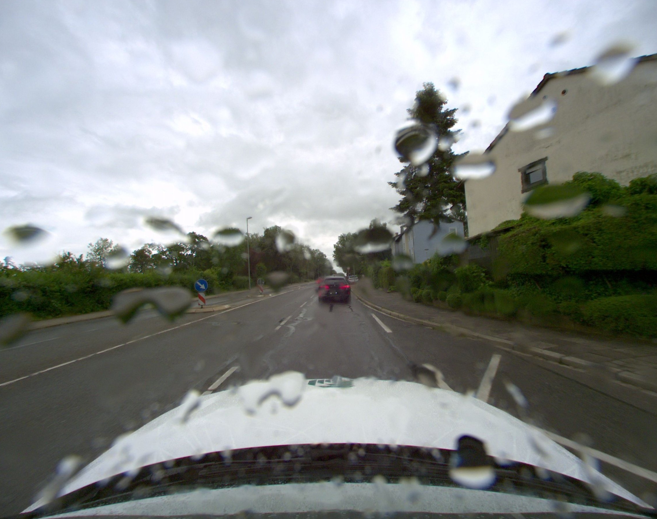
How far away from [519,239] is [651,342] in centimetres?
338

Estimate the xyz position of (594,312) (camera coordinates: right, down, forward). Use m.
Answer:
(5.54, 1.10, 5.82)

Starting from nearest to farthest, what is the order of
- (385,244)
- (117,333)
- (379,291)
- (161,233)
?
(117,333)
(379,291)
(385,244)
(161,233)

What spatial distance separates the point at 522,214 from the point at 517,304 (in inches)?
125

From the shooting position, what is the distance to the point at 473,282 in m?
9.62

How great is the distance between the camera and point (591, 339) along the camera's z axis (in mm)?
5332

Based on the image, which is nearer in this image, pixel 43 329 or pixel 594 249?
pixel 594 249

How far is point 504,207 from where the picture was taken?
46.5 feet

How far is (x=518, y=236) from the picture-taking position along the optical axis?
7716 millimetres

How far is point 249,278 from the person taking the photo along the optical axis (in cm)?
3943

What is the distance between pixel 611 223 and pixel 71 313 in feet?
70.0

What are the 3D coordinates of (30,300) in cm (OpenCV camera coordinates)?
(-1356, 184, 1260)

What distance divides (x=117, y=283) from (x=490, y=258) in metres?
20.2

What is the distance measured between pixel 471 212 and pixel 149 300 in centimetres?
2232

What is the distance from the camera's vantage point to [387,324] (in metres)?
8.27

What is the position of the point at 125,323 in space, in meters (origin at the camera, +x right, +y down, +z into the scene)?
(-7.89, 2.46, 10.77)

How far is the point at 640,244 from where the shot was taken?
5616 mm

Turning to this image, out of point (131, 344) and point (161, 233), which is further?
point (161, 233)

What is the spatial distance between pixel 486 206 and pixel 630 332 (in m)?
10.8

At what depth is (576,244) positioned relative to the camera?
6327mm

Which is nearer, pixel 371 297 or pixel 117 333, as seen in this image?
pixel 117 333

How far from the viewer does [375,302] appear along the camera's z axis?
1361 centimetres

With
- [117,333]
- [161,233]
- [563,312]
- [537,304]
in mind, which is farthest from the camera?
[161,233]
